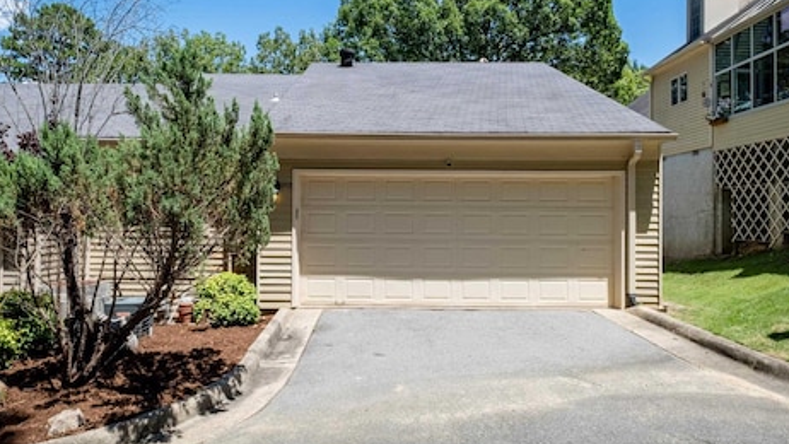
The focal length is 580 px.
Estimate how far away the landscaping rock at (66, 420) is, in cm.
413.7
